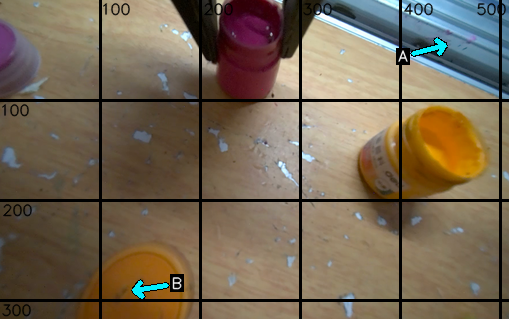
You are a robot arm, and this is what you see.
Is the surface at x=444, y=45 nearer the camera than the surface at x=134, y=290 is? nope
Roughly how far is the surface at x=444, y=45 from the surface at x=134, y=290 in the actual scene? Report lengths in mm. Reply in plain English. The distance is about 261 mm.
